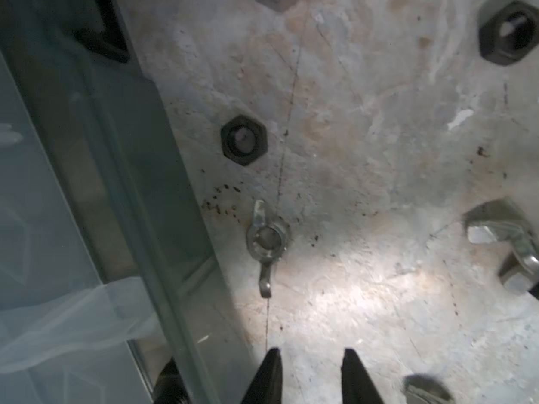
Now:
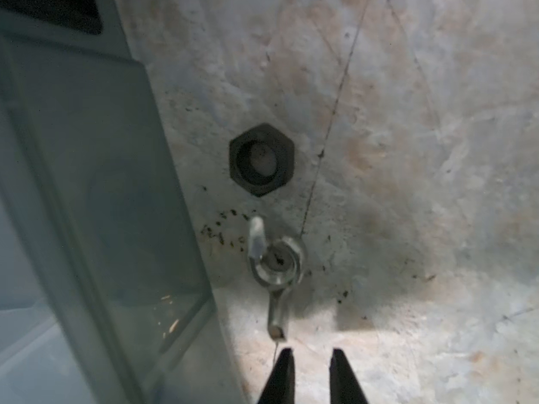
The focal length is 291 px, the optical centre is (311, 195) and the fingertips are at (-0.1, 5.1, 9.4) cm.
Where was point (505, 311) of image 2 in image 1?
[430, 230]
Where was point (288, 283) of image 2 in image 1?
[276, 257]
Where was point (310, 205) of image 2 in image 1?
[282, 172]
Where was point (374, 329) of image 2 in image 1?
[342, 263]
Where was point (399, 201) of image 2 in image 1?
[344, 159]
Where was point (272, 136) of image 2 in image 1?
[250, 121]
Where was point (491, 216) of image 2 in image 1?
[407, 161]
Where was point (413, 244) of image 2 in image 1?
[358, 190]
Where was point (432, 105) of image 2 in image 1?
[355, 89]
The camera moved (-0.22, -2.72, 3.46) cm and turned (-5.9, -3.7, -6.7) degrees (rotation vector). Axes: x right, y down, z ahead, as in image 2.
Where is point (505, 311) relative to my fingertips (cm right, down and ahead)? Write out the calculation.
In image 1: (430, 230)
Lens distortion: small
Without the rotation = (430, 230) rotated by (5.9, 3.7, 6.7) degrees = (448, 215)
Shift in y = 215 − 311 = -96 px
Pixels from centre = 215 − 195 = 20 px
Depth = (focal length × move down − pixels from centre × move ahead) / shift = (291 × (-2.72) − 20 × 3.46) / (-96) = (-791.52 − 69.2) / (-96) = -860.72 / (-96) = 9.0 cm
Right of the camera ≈ 6.0 cm
Down from the camera ≈ 3.4 cm
Offset = (right, down, depth) − fingertips = (6.0, 3.4, 9.0) − (-0.1, 5.1, 9.4) = (6.1, -1.7, -0.4) cm
Between the fingers? no
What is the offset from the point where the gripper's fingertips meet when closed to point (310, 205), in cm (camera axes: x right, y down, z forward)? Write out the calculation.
In image 1: (282, 172)
Lens distortion: small
Without the rotation = (282, 172) rotated by (5.9, 3.7, 6.7) degrees = (305, 140)
Shift in y = 140 − 205 = -65 px
Pixels from centre = 140 − 195 = -55 px
Depth = (focal length × move down − pixels from centre × move ahead) / shift = (291 × (-2.72) − (-55) × 3.46) / (-65) = (-791.52 − (-190.3)) / (-65) = -601.22 / (-65) = 9.2 cm
Right of the camera = (x − centre x) × depth / focal length = (310 − 311) × 9.2 / 291 = 0.0 cm
Down from the camera = (y − centre y) × depth / focal length = (205 − 195) × 9.2 / 291 = 0.3 cm
Offset = (right, down, depth) − fingertips = (0.0, 0.3, 9.2) − (-0.1, 5.1, 9.4) = (0.1, -4.8, -0.2) cm
Between the fingers? no
